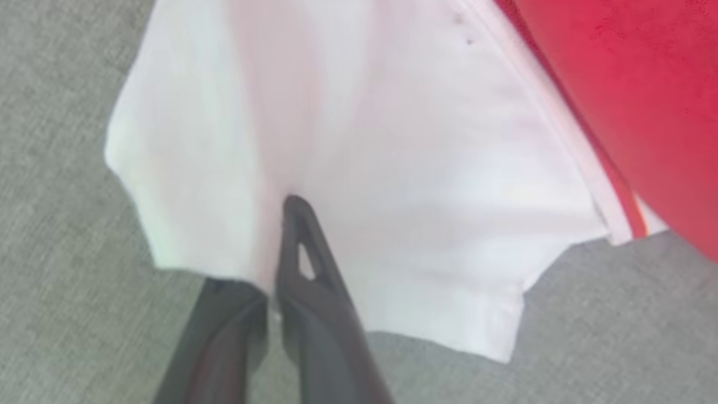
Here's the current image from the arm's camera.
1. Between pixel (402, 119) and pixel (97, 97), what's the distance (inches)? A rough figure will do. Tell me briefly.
A string stretched from pixel (402, 119) to pixel (97, 97) would measure 3 in.
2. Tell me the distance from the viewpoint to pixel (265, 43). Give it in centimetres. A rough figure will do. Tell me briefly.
Looking through the camera, pixel (265, 43) is about 11 cm away.
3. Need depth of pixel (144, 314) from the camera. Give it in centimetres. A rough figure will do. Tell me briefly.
Relative to the camera, pixel (144, 314) sits at a depth of 14 cm.
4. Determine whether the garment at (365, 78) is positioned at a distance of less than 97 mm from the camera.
nope
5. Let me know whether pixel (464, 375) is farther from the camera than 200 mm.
nope
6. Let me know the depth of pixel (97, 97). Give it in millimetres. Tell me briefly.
From the lens, pixel (97, 97) is about 130 mm away.
